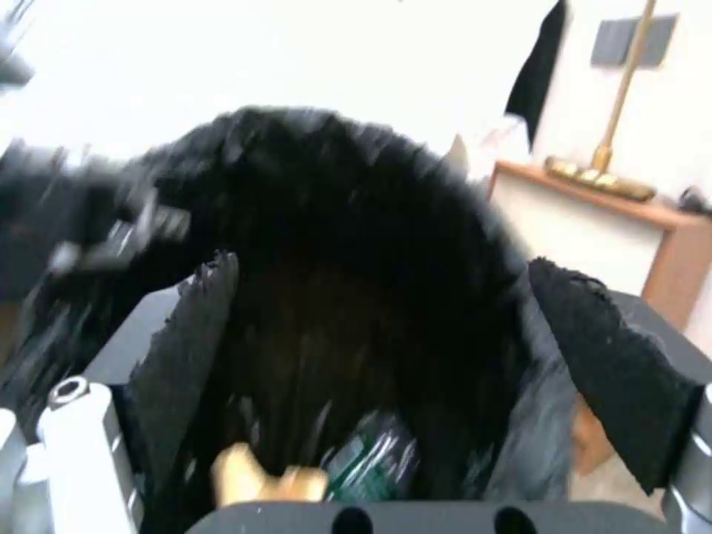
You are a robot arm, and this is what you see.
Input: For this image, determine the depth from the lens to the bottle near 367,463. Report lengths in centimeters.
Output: Looks like 34.9 centimeters.
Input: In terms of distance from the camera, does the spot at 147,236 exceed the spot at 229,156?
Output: No
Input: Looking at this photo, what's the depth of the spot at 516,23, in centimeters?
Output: About 109.0 centimeters.
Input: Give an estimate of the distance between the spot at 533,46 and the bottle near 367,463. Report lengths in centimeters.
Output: Just about 115.4 centimeters.
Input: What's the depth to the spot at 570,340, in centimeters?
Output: 10.5 centimeters, roughly.
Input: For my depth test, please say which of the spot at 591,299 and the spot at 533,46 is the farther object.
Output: The spot at 533,46, I'd say.
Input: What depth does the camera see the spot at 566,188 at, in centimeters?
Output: It's 79.7 centimeters away.
